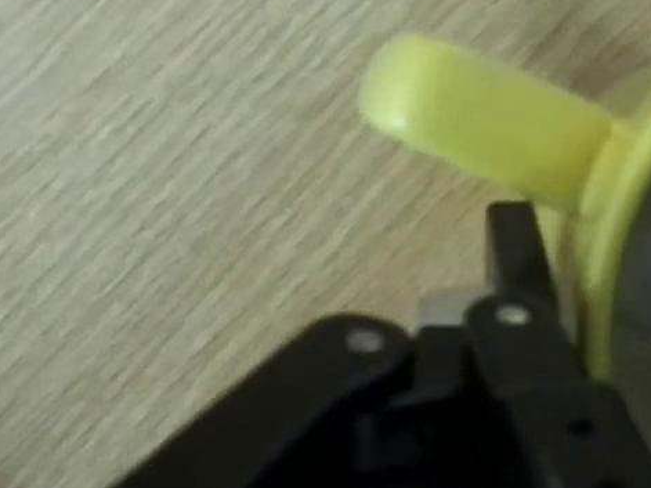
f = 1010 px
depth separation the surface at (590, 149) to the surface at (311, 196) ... 70mm
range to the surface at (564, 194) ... 156mm
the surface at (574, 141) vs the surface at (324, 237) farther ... The surface at (324, 237)
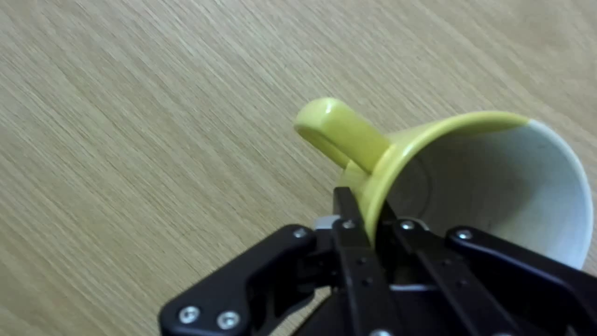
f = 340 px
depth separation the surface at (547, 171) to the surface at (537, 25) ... 64mm
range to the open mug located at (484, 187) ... 199mm
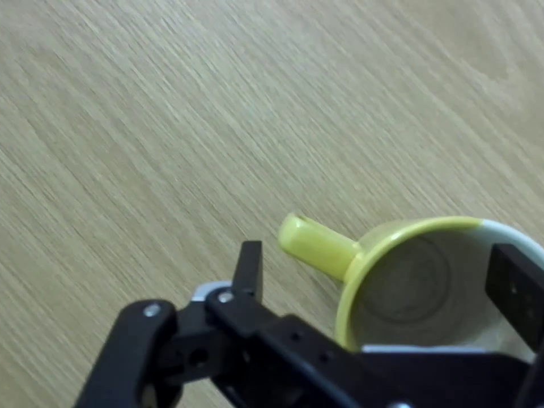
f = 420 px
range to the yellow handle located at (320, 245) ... 173mm
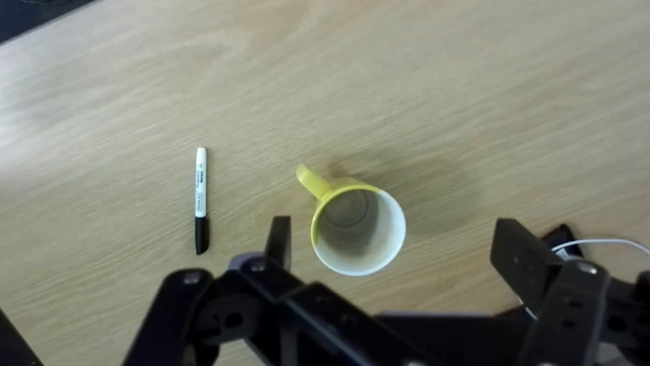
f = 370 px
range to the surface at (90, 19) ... 397mm
